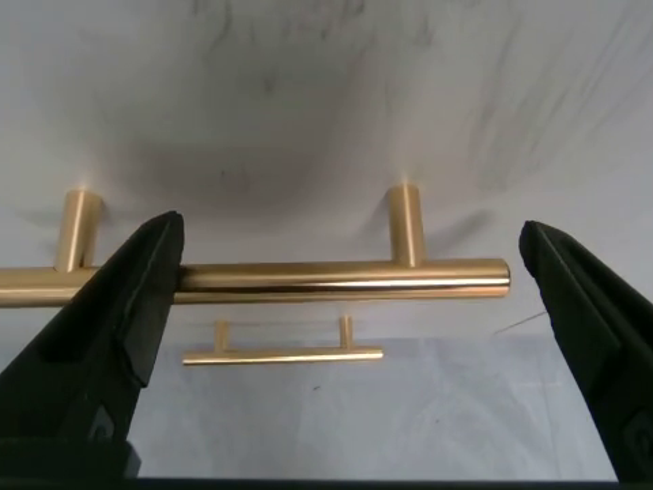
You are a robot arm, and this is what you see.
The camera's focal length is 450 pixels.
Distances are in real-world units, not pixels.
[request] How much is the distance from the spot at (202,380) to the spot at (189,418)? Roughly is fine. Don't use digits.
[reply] four centimetres
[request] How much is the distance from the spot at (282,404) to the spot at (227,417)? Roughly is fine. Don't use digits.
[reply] six centimetres
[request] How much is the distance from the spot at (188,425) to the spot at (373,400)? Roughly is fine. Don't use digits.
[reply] twenty-one centimetres
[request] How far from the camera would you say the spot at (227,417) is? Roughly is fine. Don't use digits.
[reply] fifty centimetres
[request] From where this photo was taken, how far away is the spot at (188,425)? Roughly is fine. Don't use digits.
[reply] fifty centimetres
